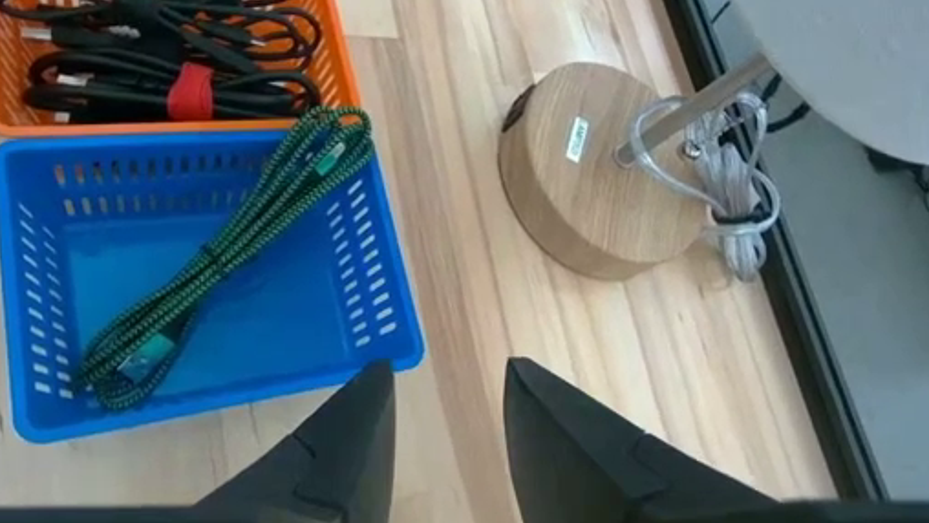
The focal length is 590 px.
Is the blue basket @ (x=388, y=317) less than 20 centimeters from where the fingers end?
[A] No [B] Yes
[B] Yes

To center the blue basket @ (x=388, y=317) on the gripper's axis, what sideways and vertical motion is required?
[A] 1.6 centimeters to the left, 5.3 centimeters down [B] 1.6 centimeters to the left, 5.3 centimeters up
[A] 1.6 centimeters to the left, 5.3 centimeters down

